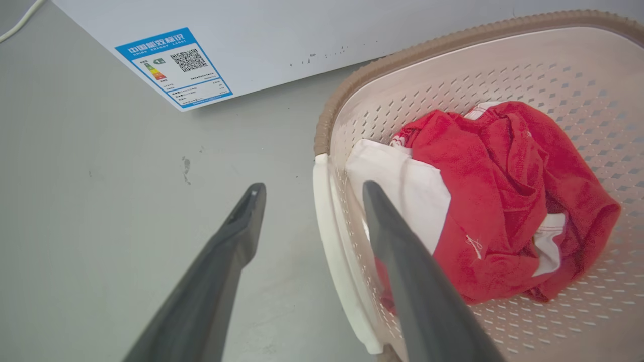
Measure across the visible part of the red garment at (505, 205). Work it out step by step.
Actual size ≈ 21.6 cm
Edges: (434, 110), (566, 285)
Apparent size = √((566 - 434)² + (285 - 110)²) = 219 px
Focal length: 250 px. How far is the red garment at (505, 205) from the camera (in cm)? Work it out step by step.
Distance = focal length × actual size / apparent size = 250 × 21.6 / 219 = 24.7 cm
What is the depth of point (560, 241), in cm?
23.4
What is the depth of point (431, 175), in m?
0.238
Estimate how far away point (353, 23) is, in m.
0.280
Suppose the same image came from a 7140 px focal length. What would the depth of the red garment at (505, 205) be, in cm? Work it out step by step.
Distance = focal length × actual size / apparent size = 7140 × 21.6 / 219 = 704.2 cm
